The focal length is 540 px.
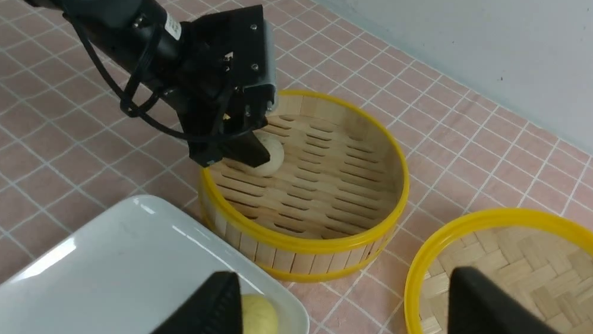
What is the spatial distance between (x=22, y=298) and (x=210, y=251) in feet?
0.55

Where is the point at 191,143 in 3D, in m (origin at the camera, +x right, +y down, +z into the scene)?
(-0.089, -0.020, 0.463)

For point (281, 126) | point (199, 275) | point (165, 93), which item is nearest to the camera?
point (165, 93)

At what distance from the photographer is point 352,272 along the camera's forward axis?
21.97 inches

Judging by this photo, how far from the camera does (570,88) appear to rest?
699 mm

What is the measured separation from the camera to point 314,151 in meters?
0.64

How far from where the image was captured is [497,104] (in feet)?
2.55

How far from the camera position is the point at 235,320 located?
0.359ft

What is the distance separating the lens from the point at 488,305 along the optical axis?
3.71 inches

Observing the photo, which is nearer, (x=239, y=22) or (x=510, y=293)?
(x=239, y=22)

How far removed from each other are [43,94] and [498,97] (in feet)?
2.01

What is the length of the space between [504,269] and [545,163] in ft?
0.72

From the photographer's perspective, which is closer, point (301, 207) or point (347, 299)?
point (347, 299)

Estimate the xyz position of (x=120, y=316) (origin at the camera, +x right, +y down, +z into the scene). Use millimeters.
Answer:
(-159, 135, 496)

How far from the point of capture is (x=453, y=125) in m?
0.73

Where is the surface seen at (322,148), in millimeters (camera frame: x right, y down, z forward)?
(31, -22, 639)

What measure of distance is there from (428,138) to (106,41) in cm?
44.7

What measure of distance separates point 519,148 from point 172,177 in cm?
45.5

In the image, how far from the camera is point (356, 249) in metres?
0.52

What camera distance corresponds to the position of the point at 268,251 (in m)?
0.52

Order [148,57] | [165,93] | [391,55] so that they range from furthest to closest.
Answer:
[391,55] → [165,93] → [148,57]

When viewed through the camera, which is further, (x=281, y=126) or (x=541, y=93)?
(x=541, y=93)

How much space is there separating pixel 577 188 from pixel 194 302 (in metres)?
0.69
